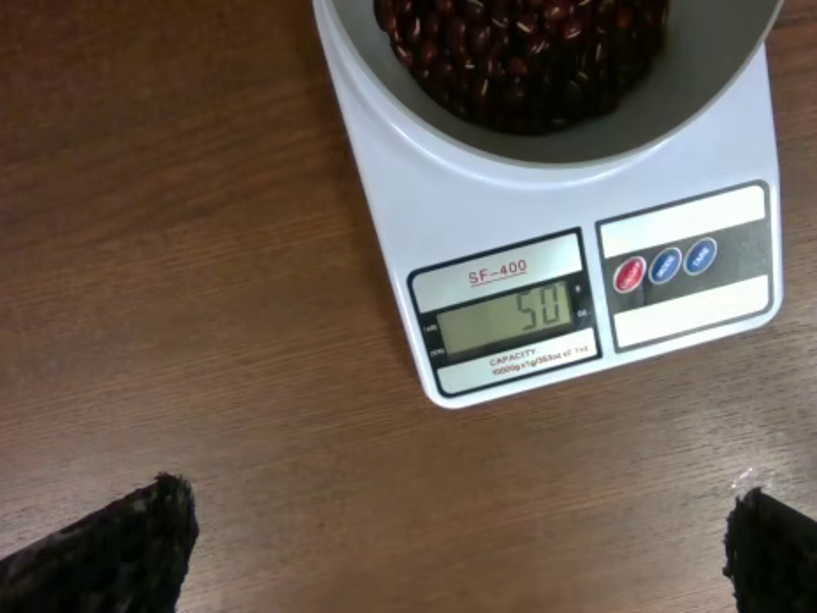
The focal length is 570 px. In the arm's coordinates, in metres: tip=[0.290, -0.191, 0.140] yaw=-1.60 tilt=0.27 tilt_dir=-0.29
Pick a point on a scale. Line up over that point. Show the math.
Scale: pixel (582, 252)
Spot straight below the gripper: (445, 338)
Offset right in the picture ≈ 0.052 m
Offset up in the picture ≈ 0.035 m
Picture right, in the arm's axes = (cos(yaw), sin(yaw)) = (cos(-1.60), sin(-1.60)) = (-0.029, -1.000)
Picture up, in the arm's axes = (-sin(yaw), cos(yaw)) = (1.000, -0.029)
Move = offset right × picture right + offset up × picture up = 0.052 × (-0.029, -1.000) + 0.035 × (1.000, -0.029) = (0.033, -0.053) m
Target = tip + move = (0.290, -0.191) + (0.033, -0.053) = (0.323, -0.244) m
Distance to move = √(0.033² + (-0.053)²) = 0.062 m
Lined up already (within 0.02 m)? 0.062 ≥ 0.02, so no
